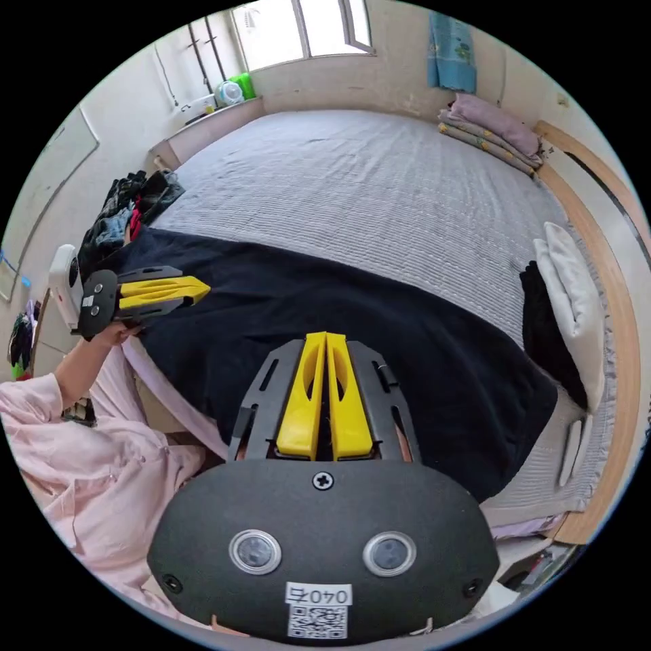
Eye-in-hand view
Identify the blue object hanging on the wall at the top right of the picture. It is a piece of blue patterned cloth that looks like a small curtain or towel.
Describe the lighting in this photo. Bright daylight from a window
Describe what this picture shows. A fisheye view of a bedroom shows a person in pink beside a bed with a dark cloth spread on it, with two black and yellow grippers in view.
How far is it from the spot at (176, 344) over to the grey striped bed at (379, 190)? About 59.5 centimetres.
